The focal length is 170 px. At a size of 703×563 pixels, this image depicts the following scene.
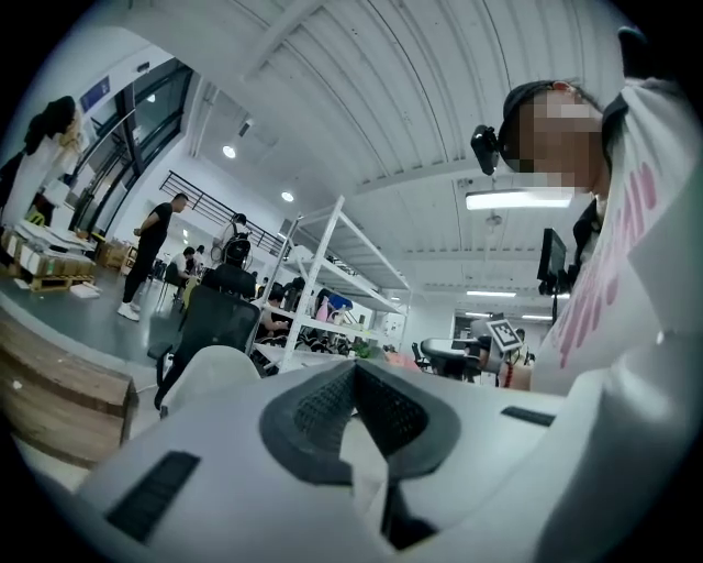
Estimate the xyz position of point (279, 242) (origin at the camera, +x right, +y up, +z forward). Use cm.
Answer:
(-307.5, 153.5, 658.4)

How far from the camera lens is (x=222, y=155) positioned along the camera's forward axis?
13.015 feet

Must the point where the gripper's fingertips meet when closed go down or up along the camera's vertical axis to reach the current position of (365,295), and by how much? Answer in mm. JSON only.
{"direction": "down", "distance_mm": 126}

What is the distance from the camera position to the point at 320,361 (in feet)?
4.598

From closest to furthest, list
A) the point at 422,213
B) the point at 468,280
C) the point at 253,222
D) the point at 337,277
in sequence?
1. the point at 337,277
2. the point at 422,213
3. the point at 468,280
4. the point at 253,222

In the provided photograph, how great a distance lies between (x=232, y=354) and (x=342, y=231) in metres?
1.221

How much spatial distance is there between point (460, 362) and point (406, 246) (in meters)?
3.232

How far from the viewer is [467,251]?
2.707 meters

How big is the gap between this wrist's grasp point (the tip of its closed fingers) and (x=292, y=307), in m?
1.239

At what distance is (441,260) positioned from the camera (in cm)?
296.8

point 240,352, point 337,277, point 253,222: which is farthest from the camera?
point 253,222

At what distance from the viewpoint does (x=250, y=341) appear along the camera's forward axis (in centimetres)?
118.0

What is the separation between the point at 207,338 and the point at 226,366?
0.491 metres

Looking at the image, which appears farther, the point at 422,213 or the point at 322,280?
the point at 422,213

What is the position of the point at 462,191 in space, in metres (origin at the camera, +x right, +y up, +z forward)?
(1.340, 1.055, 1.655)

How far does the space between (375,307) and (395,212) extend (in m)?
1.476

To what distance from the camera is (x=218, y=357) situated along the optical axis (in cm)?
52.5

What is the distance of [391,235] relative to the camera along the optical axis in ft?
9.930

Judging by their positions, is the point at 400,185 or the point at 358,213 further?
the point at 358,213

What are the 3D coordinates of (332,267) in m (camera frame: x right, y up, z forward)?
(-0.140, 0.077, 1.144)

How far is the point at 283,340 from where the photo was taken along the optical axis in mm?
1634

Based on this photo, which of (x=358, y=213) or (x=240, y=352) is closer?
(x=240, y=352)

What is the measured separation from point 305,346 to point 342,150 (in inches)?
89.33

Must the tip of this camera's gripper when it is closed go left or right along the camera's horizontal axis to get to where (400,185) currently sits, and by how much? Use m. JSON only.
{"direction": "right", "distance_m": 0.529}

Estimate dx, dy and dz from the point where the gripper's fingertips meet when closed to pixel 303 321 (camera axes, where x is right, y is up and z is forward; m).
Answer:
(-0.300, -0.204, 0.845)

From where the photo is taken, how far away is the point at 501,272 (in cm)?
289.1

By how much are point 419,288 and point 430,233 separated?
2.524 metres
